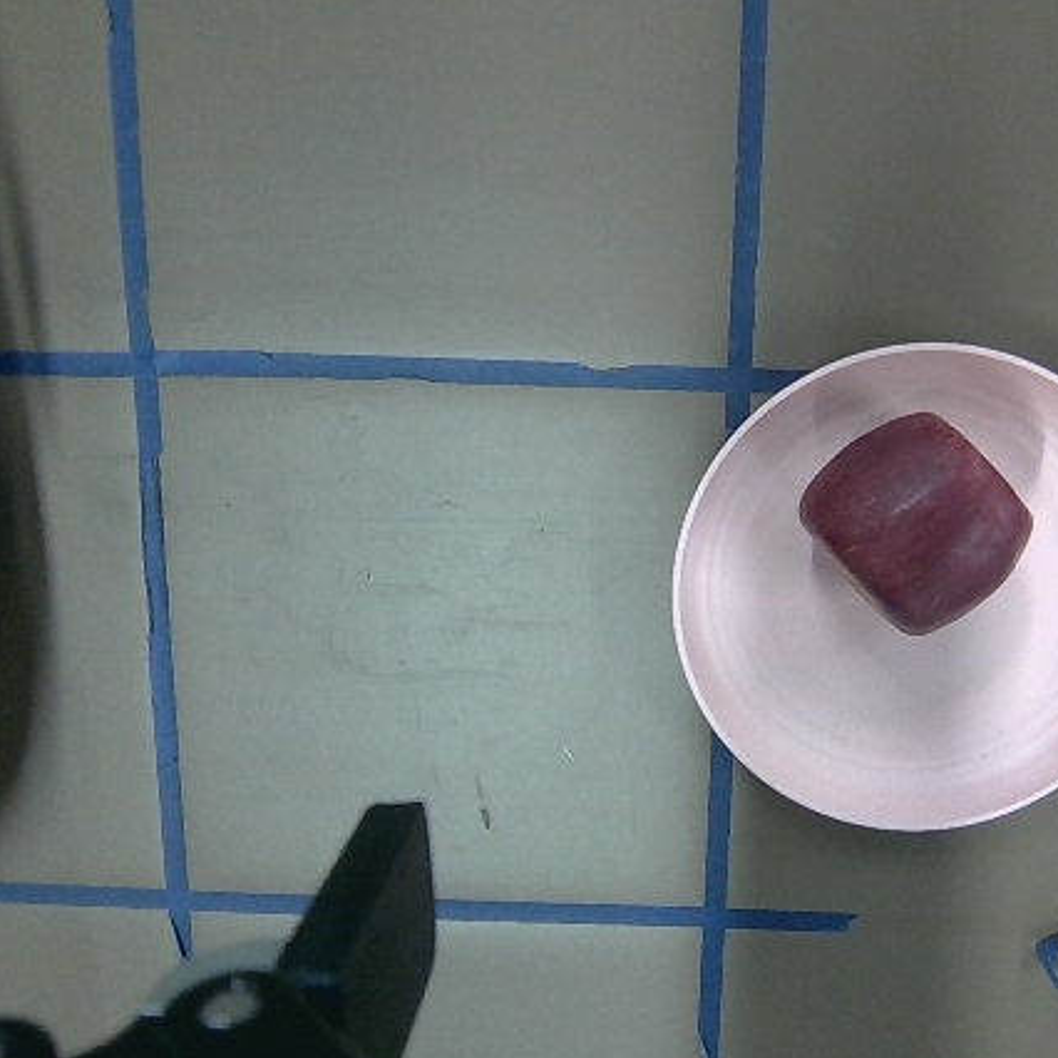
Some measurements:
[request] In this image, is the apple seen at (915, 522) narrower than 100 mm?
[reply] Yes
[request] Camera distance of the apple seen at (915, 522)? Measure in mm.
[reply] Approximately 405 mm.
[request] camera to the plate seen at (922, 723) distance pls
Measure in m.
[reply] The depth is 0.491 m.
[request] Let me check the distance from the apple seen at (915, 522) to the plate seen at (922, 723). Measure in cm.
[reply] They're about 12.1 cm apart.
